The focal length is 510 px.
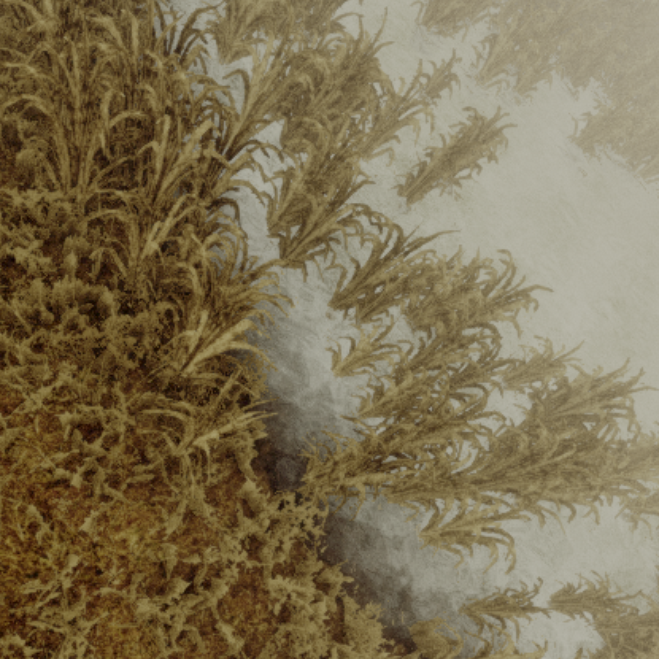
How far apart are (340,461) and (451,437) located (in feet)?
4.03

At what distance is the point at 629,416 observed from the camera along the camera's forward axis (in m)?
6.31

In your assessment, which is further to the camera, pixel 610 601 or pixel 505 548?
pixel 505 548

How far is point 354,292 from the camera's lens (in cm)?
598

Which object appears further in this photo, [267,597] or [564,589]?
[564,589]

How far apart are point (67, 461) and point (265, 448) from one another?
186 centimetres

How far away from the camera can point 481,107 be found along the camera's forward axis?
1111 centimetres

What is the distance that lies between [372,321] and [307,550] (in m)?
2.79

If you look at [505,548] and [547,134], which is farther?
[547,134]

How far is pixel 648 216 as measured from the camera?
13.0 meters

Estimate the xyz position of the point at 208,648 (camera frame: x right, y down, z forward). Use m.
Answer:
(-1.06, 2.82, 4.12)

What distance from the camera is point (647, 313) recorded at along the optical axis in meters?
11.2

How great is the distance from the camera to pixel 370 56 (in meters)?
6.80

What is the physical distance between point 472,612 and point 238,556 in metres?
2.97

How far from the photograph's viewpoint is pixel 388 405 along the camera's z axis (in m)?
5.39

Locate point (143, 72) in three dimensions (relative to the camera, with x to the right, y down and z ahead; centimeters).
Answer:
(-157, -212, 457)

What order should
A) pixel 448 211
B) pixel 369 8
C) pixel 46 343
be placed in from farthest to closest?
pixel 369 8 → pixel 448 211 → pixel 46 343

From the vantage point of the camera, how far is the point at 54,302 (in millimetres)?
4647

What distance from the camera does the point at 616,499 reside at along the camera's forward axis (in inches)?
321

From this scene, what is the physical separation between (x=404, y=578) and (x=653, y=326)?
29.0 feet

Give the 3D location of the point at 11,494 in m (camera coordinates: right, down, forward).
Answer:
(-2.59, 1.36, 3.96)

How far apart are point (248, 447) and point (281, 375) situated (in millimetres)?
1117

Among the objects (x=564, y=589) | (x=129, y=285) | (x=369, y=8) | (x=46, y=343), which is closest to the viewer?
(x=46, y=343)
